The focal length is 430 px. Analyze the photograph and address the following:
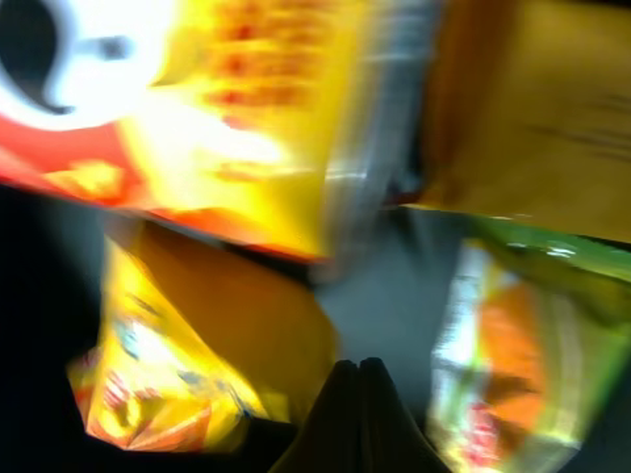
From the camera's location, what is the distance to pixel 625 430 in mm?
115

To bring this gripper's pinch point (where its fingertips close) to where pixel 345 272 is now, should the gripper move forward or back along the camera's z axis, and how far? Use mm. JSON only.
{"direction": "forward", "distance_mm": 41}

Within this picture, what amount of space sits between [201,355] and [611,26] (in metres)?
0.109

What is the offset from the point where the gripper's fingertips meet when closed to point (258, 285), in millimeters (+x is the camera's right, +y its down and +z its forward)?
(-23, -21, 21)

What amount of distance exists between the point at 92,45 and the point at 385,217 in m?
0.089

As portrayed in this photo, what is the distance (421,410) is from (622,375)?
0.212 feet

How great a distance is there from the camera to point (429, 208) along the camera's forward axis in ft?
0.348

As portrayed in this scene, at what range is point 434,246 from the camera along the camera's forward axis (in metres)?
0.126

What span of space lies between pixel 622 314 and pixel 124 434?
135mm

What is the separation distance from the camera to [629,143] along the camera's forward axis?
3.26 inches

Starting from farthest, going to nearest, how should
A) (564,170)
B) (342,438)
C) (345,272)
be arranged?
(345,272) → (564,170) → (342,438)

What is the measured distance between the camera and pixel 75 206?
0.469ft

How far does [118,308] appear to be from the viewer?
10.5 centimetres

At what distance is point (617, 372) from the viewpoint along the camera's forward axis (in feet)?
0.357

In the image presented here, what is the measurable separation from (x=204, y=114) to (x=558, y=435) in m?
0.121

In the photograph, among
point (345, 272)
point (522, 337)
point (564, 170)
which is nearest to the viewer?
point (564, 170)

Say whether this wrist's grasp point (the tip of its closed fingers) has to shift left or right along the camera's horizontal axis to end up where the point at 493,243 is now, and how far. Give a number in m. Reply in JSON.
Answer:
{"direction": "right", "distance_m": 0.041}

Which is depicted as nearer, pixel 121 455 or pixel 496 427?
pixel 496 427

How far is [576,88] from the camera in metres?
0.081

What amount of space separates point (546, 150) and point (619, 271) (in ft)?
0.144

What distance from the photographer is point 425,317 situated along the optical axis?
0.136 metres

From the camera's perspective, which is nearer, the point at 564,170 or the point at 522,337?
the point at 564,170

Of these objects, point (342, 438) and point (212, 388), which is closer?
point (342, 438)

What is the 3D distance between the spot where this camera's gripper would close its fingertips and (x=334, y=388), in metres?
0.019

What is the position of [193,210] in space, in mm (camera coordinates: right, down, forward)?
(-18, -4, 65)

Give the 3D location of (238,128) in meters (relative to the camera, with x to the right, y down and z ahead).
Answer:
(-0.010, -0.014, 0.055)

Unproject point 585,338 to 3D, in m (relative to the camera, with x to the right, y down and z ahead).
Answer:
(0.071, 0.027, 0.106)
